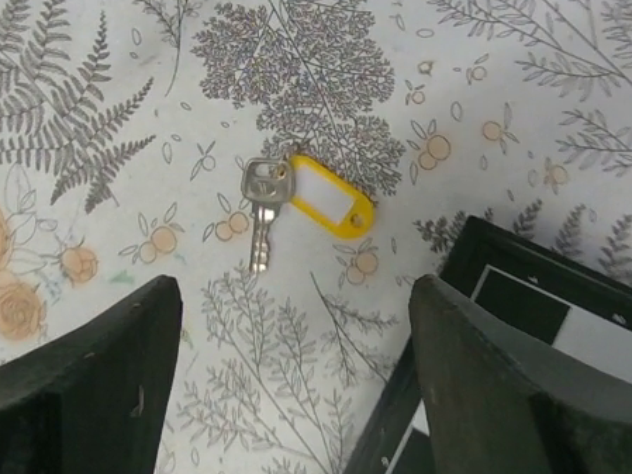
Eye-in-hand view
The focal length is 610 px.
How far off is pixel (7, 424) from whoever took this picture?
(1) 5.2 inches
(2) 10.7 inches
(3) 2.5 inches
(4) 22.2 inches
=> 3
i need the depth for pixel (207, 445)
(1) 17.0 inches
(2) 11.0 inches
=> 2
Pixel (491, 383) or pixel (203, 34): which one is farther away from the camera?
(1) pixel (491, 383)
(2) pixel (203, 34)
=> 2
What is the distance between the camera and pixel (534, 103)?
(1) 10.5 inches
(2) 6.1 inches
=> 1
Given 5 inches, is pixel (493, 100) nearer the camera than that?
(1) No
(2) Yes
=> 1
